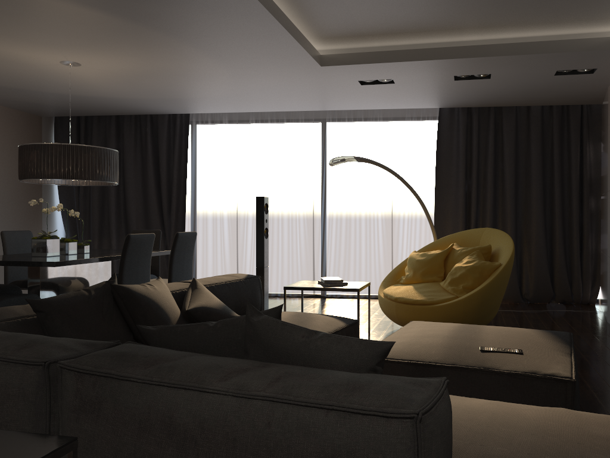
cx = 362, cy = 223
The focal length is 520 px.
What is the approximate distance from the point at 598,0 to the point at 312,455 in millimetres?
3900

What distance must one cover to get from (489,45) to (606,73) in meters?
1.36

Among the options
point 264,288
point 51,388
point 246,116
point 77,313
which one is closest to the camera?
point 51,388

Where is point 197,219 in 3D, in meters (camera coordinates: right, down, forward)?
(-2.35, -0.07, 7.46)

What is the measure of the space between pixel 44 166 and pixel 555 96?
17.2 feet

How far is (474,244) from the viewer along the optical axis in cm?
541

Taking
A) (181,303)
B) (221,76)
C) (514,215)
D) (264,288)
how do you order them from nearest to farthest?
1. (181,303)
2. (264,288)
3. (221,76)
4. (514,215)

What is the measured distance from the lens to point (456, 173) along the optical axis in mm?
6754

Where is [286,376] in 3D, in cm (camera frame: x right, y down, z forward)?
(-19, 38, 130)

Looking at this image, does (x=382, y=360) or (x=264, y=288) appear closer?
(x=382, y=360)

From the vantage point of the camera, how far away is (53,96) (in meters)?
6.05

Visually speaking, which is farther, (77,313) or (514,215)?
(514,215)

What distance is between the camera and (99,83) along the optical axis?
5.47m

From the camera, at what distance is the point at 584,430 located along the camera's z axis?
1661mm

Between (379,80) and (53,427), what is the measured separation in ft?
14.9

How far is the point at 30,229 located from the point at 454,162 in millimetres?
5730

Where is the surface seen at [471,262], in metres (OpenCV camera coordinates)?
(0.99, 0.35, 4.79)

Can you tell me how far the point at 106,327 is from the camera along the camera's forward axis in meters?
2.40

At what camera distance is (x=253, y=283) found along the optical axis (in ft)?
12.6

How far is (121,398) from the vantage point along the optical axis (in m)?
1.35

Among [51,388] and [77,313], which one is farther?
[77,313]

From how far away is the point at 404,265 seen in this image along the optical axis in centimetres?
572

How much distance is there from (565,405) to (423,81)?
381cm
